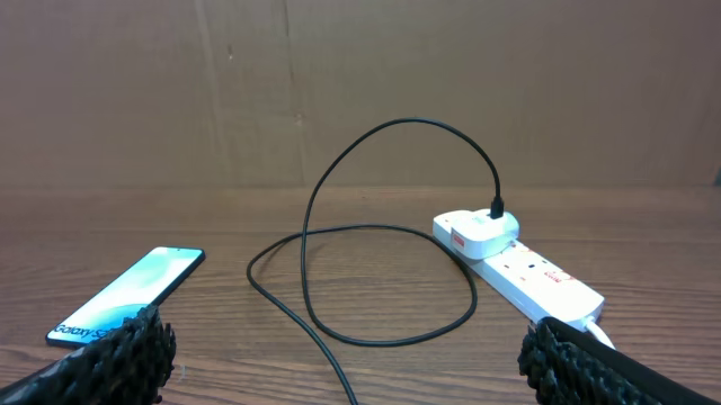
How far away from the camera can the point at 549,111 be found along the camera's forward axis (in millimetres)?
550

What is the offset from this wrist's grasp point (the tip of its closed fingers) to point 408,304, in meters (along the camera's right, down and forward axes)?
(0.051, 0.068, 0.268)

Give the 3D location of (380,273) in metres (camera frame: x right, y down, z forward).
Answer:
(0.026, 0.082, 0.410)

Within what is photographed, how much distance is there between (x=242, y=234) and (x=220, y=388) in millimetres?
247

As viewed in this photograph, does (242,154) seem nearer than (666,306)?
No

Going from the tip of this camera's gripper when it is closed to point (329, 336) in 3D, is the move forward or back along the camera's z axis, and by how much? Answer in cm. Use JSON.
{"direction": "forward", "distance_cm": 23.6}

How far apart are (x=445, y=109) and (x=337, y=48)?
0.622 feet

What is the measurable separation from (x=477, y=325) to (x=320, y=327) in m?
0.144

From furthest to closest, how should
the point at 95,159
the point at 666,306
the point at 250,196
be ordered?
the point at 95,159
the point at 250,196
the point at 666,306

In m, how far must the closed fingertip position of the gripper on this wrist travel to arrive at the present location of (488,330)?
0.272

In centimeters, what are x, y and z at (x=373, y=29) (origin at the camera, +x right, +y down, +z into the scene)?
(2.4, -25.1, 53.3)

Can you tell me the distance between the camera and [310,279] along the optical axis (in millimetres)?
407

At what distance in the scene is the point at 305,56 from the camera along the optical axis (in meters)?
0.561

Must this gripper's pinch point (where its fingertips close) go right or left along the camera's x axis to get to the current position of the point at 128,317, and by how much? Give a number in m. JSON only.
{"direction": "left", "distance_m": 0.224}

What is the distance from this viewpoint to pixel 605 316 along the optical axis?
0.330 meters

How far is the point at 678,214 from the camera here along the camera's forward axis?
48.8 cm

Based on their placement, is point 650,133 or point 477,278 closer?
point 477,278

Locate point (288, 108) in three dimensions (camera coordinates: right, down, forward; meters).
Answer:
(-0.112, -0.152, 0.600)

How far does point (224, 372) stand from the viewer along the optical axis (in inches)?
11.90

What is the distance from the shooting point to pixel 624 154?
1.847 feet

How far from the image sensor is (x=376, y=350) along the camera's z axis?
315mm

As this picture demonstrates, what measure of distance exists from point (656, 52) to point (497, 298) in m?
0.428

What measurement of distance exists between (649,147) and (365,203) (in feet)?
1.452

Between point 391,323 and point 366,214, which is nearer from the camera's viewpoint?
point 391,323

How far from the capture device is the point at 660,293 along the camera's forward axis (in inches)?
13.93

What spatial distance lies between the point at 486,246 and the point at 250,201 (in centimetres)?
38.8

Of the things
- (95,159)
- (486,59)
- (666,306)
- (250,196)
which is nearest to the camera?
(666,306)
